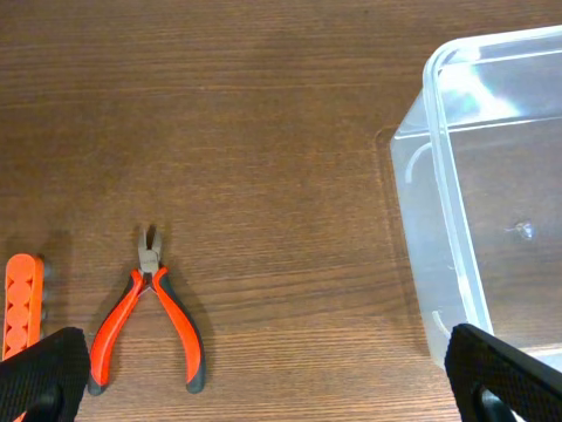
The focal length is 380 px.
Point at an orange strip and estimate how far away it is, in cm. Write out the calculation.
Location: (21, 310)
Edges: (5, 306), (41, 307)
Size in pixels = √((41 − 5)² + (307 − 306)²) = 36 px
Physical size ≈ 2.2 cm
Distance = focal length × physical size / size in pixels = 380 × 2.2 / 36 = 23.2 cm
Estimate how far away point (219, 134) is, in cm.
28.3
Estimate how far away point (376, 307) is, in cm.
25.8
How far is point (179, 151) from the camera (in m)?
0.280
